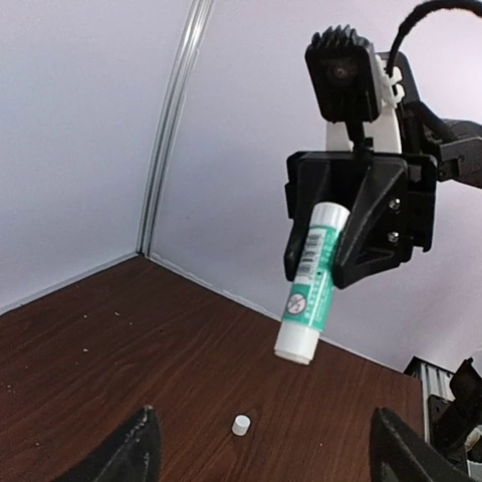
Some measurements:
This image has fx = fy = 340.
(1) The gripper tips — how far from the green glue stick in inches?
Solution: 2.4 inches
